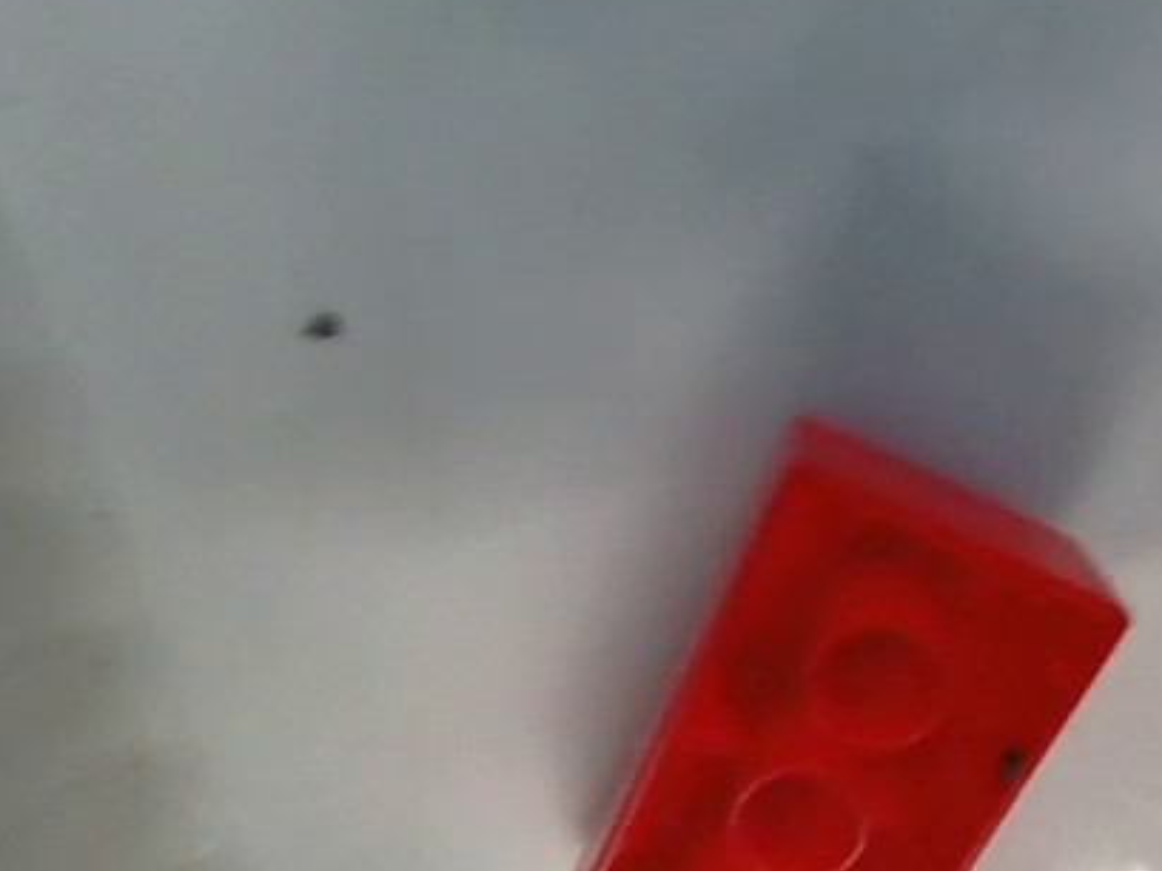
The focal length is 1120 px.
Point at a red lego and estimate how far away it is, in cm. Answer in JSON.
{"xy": [827, 767], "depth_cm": 9.9}
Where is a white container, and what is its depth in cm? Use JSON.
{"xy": [243, 212], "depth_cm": 11.1}
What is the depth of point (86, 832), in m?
0.14
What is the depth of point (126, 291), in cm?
11.5
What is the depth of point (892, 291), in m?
0.11
